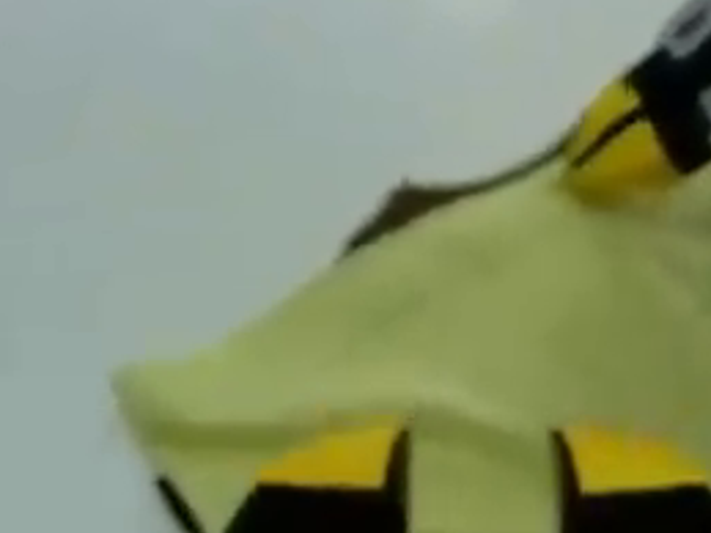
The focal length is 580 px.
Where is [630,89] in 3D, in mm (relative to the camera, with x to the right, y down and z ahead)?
(113, -73, 216)

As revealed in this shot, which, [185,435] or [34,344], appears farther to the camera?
[34,344]

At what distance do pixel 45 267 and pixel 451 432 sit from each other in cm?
16.3

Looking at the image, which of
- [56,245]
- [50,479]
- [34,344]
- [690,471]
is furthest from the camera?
[56,245]

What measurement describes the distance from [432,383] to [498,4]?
278 millimetres

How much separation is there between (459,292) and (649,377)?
7.6 cm

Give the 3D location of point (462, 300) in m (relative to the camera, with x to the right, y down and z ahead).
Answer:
(0.038, 0.013, 0.210)

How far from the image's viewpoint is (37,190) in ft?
0.761

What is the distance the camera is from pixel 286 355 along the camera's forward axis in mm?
192

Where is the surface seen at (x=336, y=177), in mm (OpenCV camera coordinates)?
(-9, -38, 249)

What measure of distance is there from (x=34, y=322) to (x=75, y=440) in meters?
0.050

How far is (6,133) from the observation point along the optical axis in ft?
0.821

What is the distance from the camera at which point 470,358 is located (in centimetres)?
19.5

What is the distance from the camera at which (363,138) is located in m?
0.265

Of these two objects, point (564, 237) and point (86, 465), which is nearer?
point (86, 465)

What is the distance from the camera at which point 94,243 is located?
220mm

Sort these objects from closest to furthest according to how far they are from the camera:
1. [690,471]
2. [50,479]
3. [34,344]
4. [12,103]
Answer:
1. [690,471]
2. [50,479]
3. [34,344]
4. [12,103]

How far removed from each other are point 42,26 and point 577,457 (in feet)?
1.187

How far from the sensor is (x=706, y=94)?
18.8 centimetres

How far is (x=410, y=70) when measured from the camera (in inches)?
11.78

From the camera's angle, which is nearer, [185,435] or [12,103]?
[185,435]

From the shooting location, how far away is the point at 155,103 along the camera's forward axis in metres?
0.269
